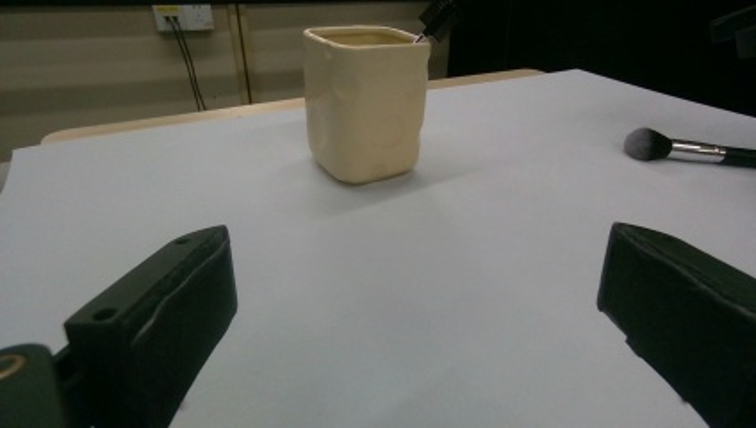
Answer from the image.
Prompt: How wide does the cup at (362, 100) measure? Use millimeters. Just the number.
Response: 96

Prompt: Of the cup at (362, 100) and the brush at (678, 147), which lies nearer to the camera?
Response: cup

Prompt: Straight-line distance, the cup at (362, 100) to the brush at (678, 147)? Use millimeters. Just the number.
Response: 326

